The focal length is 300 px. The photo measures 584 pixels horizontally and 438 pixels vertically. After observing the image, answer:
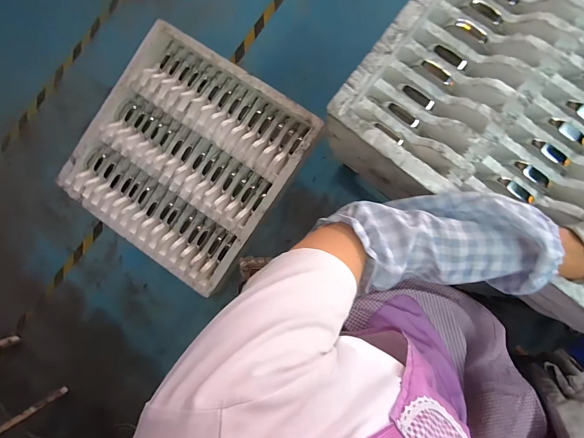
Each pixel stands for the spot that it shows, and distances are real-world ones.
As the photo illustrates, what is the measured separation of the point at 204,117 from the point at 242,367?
76.4cm

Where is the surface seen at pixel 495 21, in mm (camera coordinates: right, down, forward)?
(274, -267, 400)

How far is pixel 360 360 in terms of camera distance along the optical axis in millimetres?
255

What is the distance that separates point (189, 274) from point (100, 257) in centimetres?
97.2

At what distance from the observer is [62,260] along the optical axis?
4.882ft

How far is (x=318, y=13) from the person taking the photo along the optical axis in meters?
1.377

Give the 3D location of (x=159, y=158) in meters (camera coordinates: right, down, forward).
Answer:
(-0.367, -0.168, 0.818)

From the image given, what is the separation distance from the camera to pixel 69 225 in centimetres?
152.2

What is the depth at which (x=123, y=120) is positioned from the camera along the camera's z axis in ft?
2.863

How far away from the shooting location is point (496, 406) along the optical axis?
0.546 metres

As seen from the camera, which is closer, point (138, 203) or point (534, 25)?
point (534, 25)

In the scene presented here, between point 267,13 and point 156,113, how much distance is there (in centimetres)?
91.9

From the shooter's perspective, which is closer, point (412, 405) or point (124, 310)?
point (412, 405)

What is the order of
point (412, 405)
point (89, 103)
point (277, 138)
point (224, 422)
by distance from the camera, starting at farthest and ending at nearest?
point (89, 103), point (277, 138), point (412, 405), point (224, 422)

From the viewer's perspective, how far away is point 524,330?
1.213m

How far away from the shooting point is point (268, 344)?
0.180 meters

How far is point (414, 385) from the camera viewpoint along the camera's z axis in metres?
0.260

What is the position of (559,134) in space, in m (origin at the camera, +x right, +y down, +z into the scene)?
(0.354, -0.112, 0.392)

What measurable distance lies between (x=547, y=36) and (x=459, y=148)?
0.572 feet

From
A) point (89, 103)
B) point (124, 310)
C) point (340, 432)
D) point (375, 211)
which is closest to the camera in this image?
point (340, 432)

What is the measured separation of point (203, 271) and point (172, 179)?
26.0 cm

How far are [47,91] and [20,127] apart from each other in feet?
0.810

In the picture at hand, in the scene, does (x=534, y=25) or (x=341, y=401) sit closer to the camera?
(x=341, y=401)
